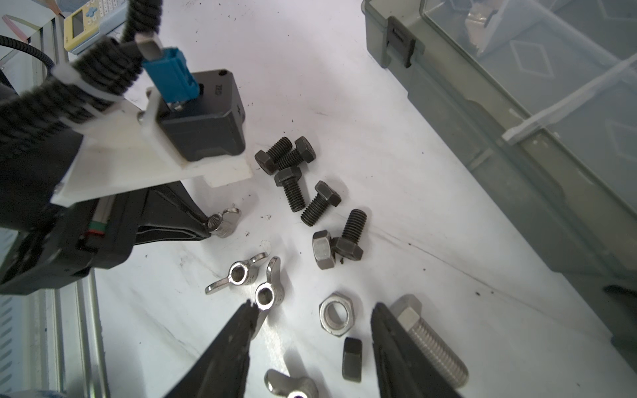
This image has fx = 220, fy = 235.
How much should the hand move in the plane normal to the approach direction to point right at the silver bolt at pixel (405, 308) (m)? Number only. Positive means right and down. [+0.060, +0.037]
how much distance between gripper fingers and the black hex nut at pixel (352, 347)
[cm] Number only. 7.5
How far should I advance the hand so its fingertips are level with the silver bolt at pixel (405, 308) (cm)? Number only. 2.9
